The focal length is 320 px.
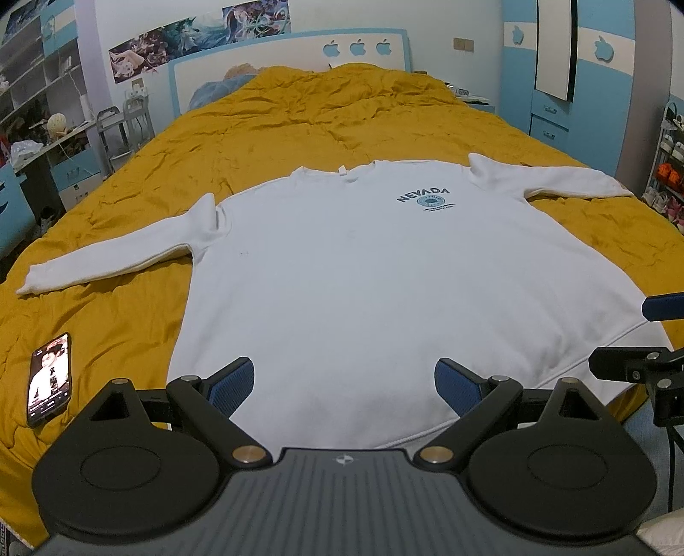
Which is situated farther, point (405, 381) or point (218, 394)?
point (405, 381)

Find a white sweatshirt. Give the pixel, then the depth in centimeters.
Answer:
(364, 274), 32.4 centimeters

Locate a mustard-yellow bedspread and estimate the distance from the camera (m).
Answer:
[299, 116], 1.150 m

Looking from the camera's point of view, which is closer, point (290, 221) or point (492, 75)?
point (290, 221)

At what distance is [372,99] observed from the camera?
113.7 centimetres

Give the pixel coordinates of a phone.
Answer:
(49,379)

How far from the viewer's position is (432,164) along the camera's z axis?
1.977ft

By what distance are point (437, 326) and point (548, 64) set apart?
2039 mm

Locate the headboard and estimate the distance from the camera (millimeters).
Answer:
(291,56), 1555 millimeters

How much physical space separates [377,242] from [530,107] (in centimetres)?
204.1

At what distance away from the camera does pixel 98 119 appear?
125.8cm

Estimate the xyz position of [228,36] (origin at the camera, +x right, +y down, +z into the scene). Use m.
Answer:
(-0.714, -1.570, 1.430)

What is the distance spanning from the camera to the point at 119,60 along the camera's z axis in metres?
1.32

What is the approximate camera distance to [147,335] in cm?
29.4

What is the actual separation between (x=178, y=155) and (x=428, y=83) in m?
1.32

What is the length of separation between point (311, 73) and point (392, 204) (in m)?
1.33

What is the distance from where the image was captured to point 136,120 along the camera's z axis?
149.6 cm

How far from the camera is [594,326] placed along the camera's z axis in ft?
0.75

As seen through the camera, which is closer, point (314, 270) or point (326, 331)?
point (326, 331)

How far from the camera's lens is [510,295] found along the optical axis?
0.28 meters

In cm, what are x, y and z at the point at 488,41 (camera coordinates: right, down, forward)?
(103.8, -174.7, 156.2)
